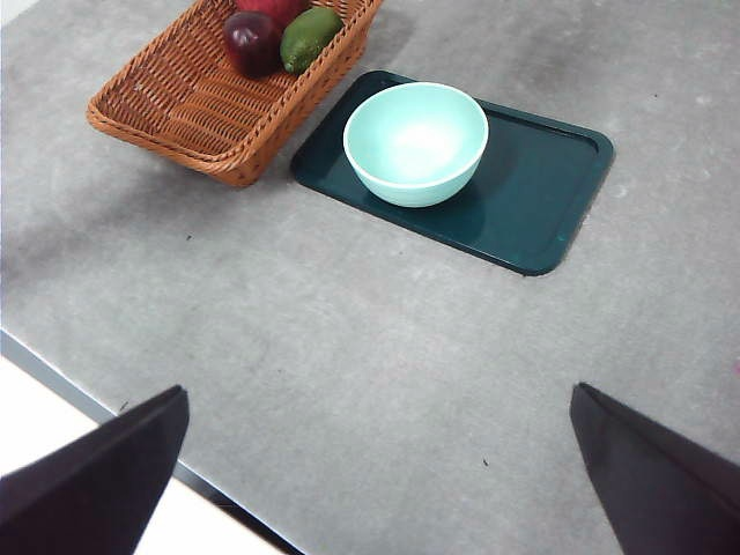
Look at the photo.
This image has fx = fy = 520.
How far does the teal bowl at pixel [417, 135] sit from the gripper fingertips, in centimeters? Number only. 39.5
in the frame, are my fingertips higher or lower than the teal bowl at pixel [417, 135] lower
